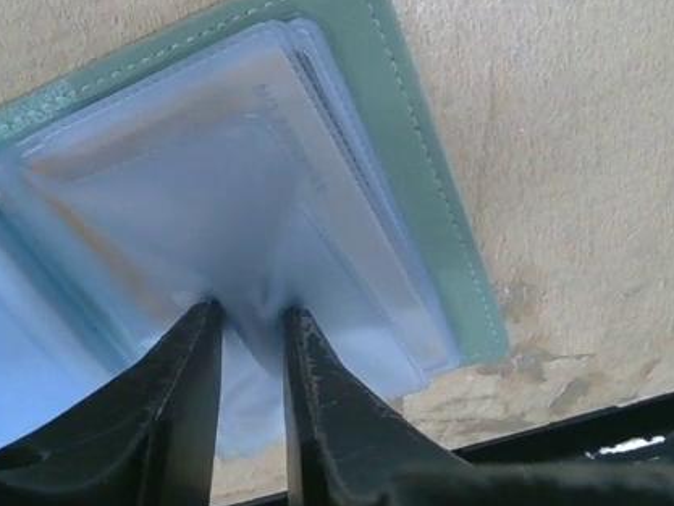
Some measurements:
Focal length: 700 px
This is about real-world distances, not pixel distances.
Question: how far apart the point at (243, 181) and the point at (500, 236)
Answer: In the real scene, the point at (243, 181) and the point at (500, 236) are separated by 6.0 cm, point to point.

Question: Need depth of the point at (46, 338) from the camera.
Answer: The camera's distance to the point at (46, 338) comes out to 15.0 cm.

Question: For this image, determine the depth of the point at (377, 314).
Answer: By my estimate, the point at (377, 314) is 16.1 cm from the camera.

Question: depth from camera for the point at (597, 477)
Answer: From the viewpoint of this photo, the point at (597, 477) is 3.5 cm away.

Question: distance from the point at (377, 314) to the point at (46, 338)?
Answer: Measured in 3D, the distance from the point at (377, 314) to the point at (46, 338) is 7.4 cm.

